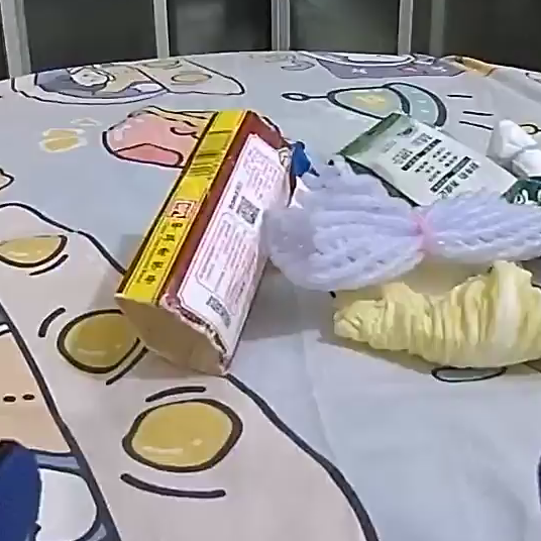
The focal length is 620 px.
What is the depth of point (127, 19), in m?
1.592
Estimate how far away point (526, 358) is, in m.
0.271
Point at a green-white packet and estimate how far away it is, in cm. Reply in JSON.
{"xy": [424, 163], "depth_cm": 39.5}
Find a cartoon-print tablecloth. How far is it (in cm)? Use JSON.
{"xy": [309, 491], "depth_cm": 21.1}
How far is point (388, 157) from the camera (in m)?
0.411
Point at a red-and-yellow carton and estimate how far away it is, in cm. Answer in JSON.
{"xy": [211, 239], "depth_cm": 26.4}
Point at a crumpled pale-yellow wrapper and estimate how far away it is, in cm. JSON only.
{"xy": [464, 324], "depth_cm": 26.9}
